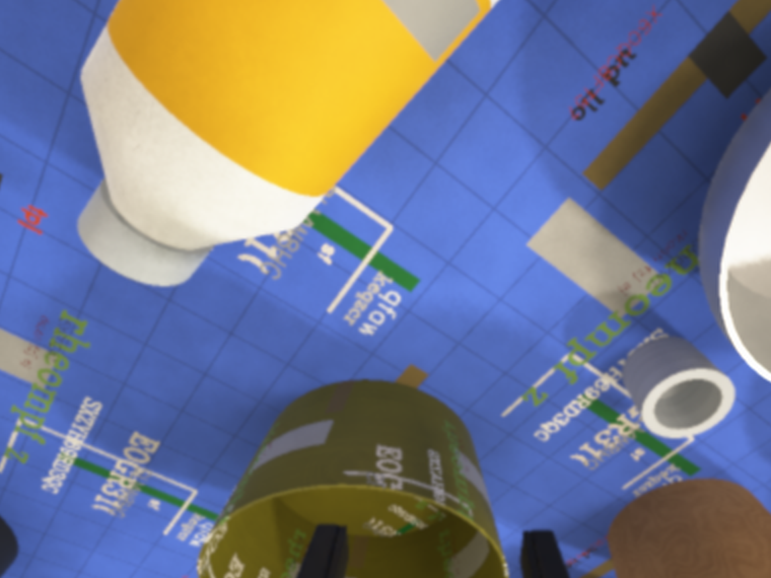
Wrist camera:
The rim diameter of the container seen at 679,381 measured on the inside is 24 millimeters.
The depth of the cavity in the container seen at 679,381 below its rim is 17 millimeters.
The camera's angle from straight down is 27 degrees.
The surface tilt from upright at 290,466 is 6 degrees.
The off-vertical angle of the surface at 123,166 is 55 degrees.
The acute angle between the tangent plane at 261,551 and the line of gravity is 6 degrees.
